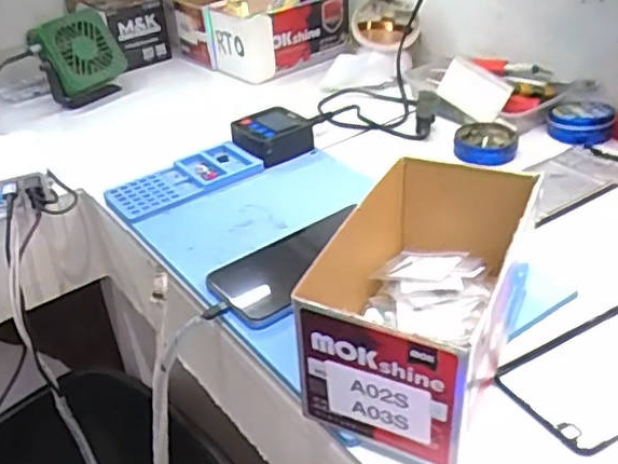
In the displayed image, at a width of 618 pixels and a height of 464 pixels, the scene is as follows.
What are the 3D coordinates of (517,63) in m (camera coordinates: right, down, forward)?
(0.229, -0.187, 0.724)

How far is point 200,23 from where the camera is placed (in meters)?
0.912

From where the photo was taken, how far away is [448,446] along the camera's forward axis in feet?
1.128

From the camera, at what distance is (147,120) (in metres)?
0.893

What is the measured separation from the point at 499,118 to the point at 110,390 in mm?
707

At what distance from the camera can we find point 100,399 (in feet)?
3.320

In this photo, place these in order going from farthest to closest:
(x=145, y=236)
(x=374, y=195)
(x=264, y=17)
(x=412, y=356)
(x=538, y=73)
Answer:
(x=264, y=17)
(x=538, y=73)
(x=145, y=236)
(x=374, y=195)
(x=412, y=356)

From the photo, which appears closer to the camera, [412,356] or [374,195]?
[412,356]

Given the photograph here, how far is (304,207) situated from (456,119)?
0.824 feet

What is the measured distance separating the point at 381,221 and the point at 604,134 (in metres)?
0.337

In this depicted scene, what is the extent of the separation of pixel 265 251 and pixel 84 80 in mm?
422

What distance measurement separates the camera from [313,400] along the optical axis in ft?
1.234

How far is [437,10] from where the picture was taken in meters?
0.769

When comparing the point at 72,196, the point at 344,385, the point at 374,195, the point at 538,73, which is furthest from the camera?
the point at 538,73

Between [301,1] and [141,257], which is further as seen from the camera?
[301,1]

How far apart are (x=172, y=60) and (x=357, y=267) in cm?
62.2

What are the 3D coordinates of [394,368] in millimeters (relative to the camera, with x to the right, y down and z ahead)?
(43, 69, 329)

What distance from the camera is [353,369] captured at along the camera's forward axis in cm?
34.5

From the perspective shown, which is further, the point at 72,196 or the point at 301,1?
the point at 301,1

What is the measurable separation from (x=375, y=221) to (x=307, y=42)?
53.3 centimetres

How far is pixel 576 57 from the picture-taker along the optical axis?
702 millimetres

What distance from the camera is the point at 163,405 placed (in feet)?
1.511

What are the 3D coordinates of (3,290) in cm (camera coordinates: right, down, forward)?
(-30.8, 5.9, 63.0)
